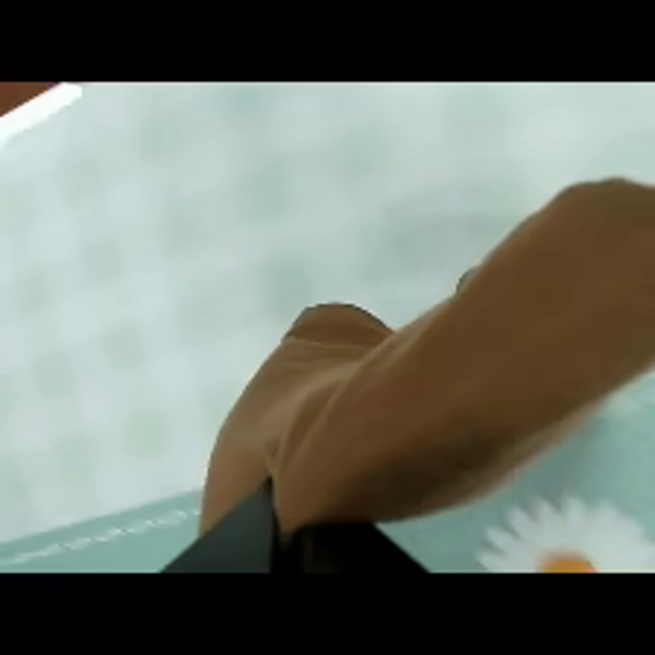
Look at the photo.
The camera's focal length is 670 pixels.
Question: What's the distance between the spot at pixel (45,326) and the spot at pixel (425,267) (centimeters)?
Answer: 35.7 cm.

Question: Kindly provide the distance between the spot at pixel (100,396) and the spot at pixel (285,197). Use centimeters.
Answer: 24.7 cm.

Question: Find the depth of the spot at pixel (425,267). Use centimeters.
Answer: 49.6 cm.

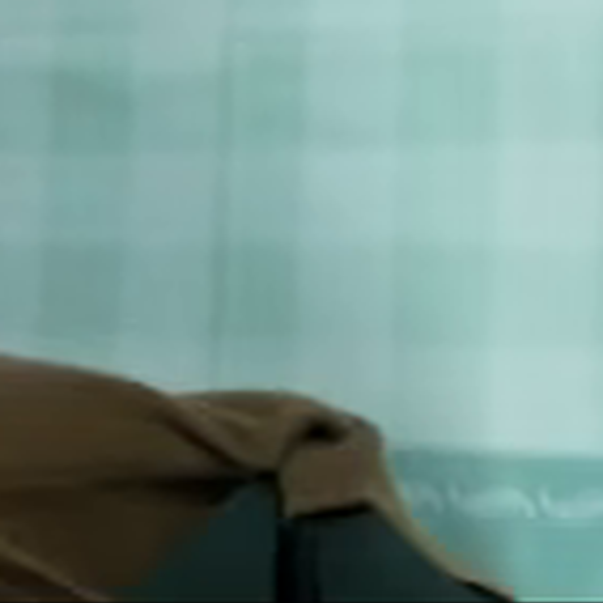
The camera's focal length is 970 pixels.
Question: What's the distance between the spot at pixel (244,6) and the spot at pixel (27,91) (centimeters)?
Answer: 10.9 cm.

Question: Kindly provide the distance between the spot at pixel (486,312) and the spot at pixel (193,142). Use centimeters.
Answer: 14.7 cm.

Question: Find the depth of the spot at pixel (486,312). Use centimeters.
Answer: 39.4 cm.

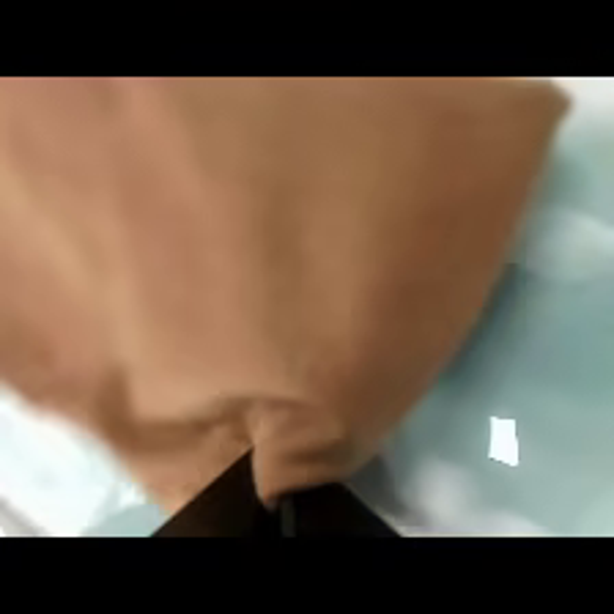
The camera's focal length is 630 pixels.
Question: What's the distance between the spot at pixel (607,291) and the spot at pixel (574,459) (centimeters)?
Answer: 4.3 cm.

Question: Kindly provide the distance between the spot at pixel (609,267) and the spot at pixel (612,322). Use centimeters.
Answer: 1.1 cm.

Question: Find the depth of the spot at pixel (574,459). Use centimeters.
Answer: 14.2 cm.

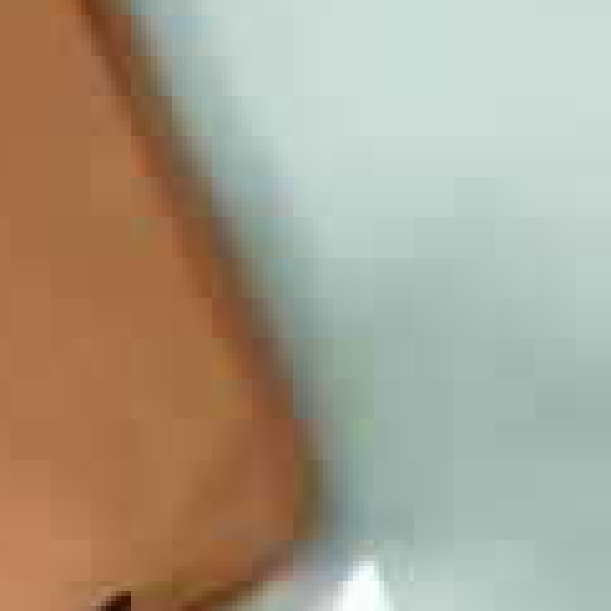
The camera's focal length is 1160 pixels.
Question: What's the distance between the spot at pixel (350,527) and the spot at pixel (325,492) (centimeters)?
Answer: 0.7 cm.

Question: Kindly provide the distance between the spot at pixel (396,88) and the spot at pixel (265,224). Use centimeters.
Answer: 2.7 cm.

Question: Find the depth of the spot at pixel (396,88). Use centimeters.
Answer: 13.6 cm.

